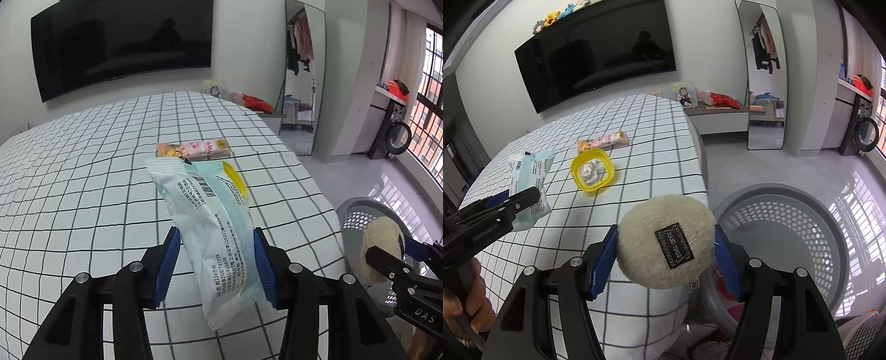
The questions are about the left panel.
Q1. please estimate depth for the pale blue wet-wipe packet at (213, 224)
A1. 10.6 centimetres

Q2. Where along the depth axis is the spot at (180, 139), counting from the camera?
A2. 37.9 centimetres

Q3. Length of the straight line joining the pale blue wet-wipe packet at (213, 224) and the spot at (244, 210)?
A3. 2.5 centimetres

Q4. The spot at (334, 111) is less than 280 centimetres from camera, true? (Y/N)
A4. Y

Q5. How far is it from the spot at (180, 139) over to the spot at (279, 51)?
A5. 138.7 centimetres

Q6. Camera-wise, the spot at (247, 192) or the spot at (370, 146), which is closer?
A6. the spot at (247, 192)

